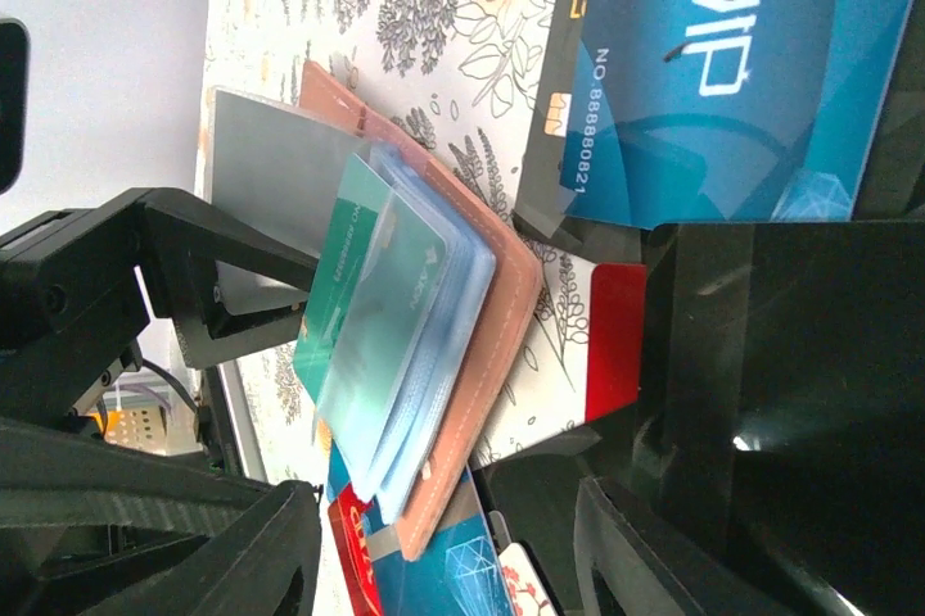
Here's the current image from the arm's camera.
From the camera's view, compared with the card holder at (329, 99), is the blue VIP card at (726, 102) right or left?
right
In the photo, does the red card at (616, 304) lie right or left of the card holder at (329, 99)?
right
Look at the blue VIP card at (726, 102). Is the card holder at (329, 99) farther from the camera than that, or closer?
farther
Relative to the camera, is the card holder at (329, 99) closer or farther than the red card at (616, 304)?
farther
